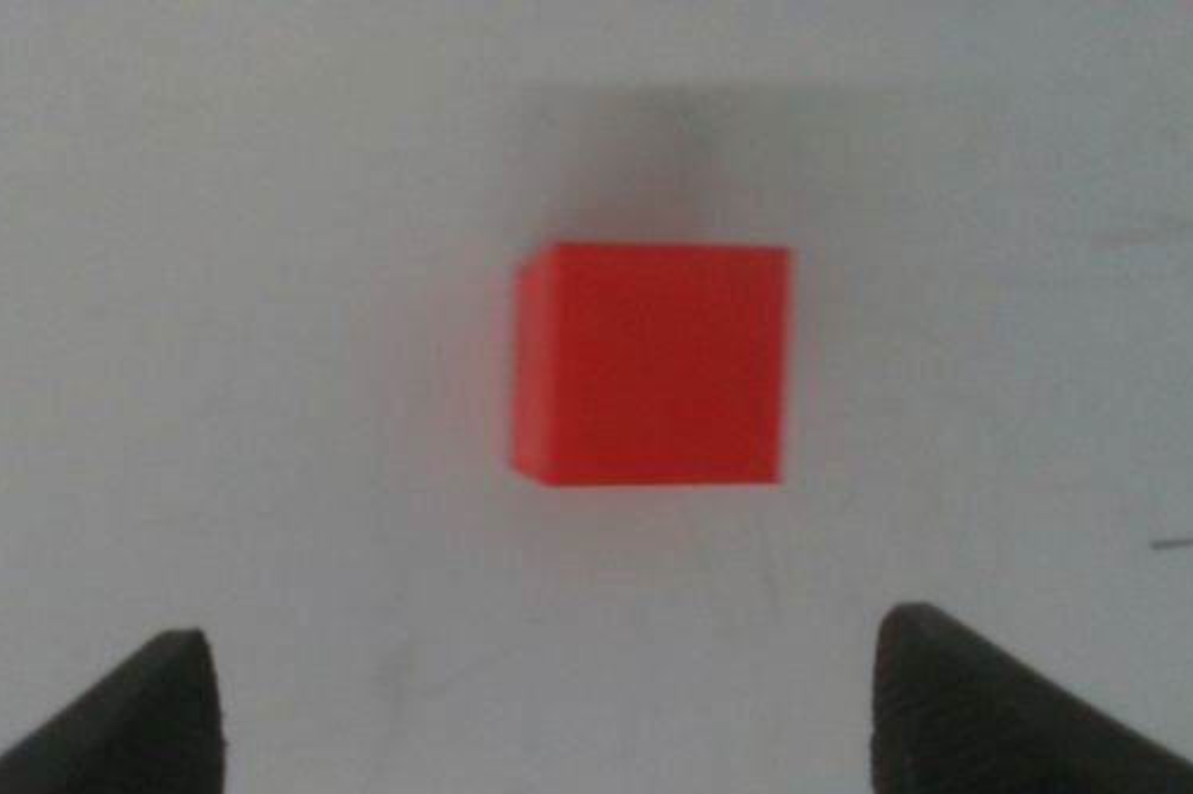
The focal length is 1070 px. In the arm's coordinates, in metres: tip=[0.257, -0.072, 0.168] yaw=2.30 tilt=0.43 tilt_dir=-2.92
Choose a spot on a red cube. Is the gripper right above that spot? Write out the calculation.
Red cube: pixel (651, 321)
Spot straight below the gripper: (416, 563)
Offset right in the picture: about 0.047 m
Offset up in the picture: about 0.054 m
Picture right, in the arm's axes = (cos(yaw), sin(yaw)) = (cos(2.30), sin(2.30)) = (-0.666, 0.746)
Picture up, in the arm's axes = (-sin(yaw), cos(yaw)) = (-0.746, -0.666)
Move = offset right * picture right + offset up * picture up = 0.047 * (-0.666, 0.746) + 0.054 * (-0.746, -0.666) = (-0.072, -0.001) m
Goal = tip + move = (0.257, -0.072) + (-0.072, -0.001) = (0.185, -0.073) m
Length of the move = sqrt((-0.072)^2 + (-0.001)^2) = 0.072 m
Lined up (within 0.02 m)? 0.072 >= 0.02, so no
